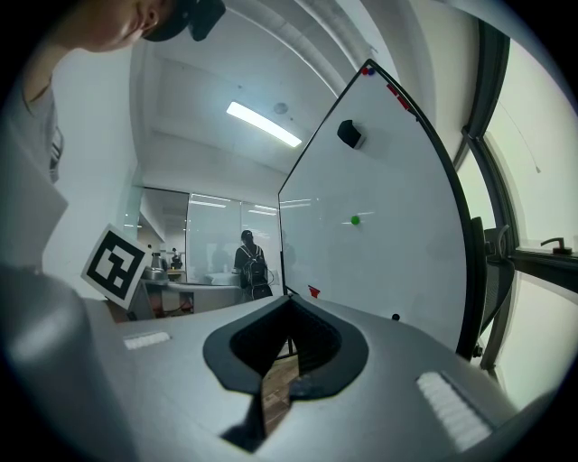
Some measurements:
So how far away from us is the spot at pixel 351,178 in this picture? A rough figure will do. Roughly 0.42 m.
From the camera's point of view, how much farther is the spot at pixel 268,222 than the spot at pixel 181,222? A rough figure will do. Roughly 1.03 m.
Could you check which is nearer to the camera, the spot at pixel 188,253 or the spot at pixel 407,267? The spot at pixel 407,267.
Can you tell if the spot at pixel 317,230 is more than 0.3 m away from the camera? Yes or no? Yes.
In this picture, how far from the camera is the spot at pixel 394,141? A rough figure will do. Roughly 0.26 m.
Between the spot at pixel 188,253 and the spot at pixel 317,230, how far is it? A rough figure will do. Roughly 2.41 m.
